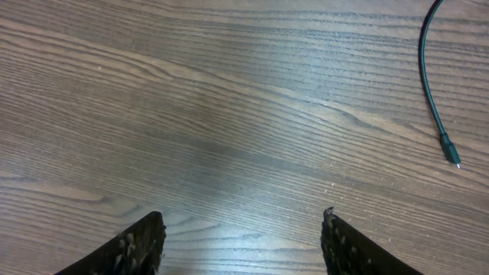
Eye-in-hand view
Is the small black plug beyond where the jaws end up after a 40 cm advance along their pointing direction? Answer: Nope.
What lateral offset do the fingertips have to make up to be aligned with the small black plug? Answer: Right: 22 cm.
